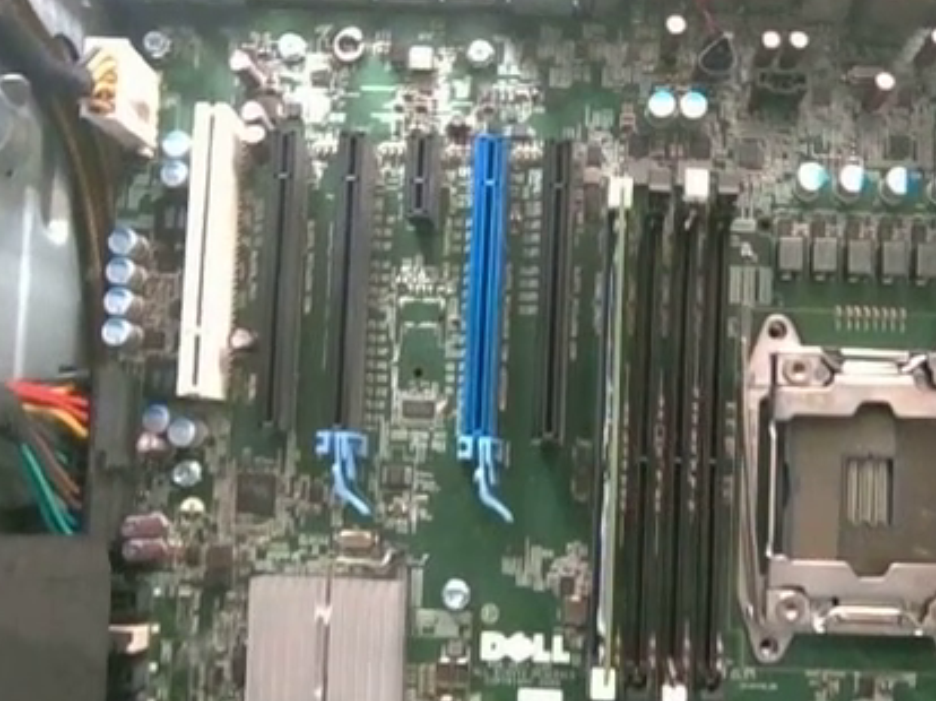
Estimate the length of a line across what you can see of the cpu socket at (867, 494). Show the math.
Physical span ~ 8.4 cm
Opposite edges: (865, 637), (871, 352)
Apparent span = sqrt((871 - 865)**2 + (637 - 352)**2) = 285 px
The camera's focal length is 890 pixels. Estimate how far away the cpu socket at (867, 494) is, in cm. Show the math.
Distance from the camera = focal length * physical span / apparent span = 890 * 8.4 / 285 = 26.2 cm
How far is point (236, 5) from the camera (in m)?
0.274
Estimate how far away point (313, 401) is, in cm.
26.9
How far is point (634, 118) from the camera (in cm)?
27.3
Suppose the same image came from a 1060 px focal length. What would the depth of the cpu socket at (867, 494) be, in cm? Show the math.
Distance from the camera = focal length * physical span / apparent span = 1060 * 8.4 / 285 = 31.2 cm
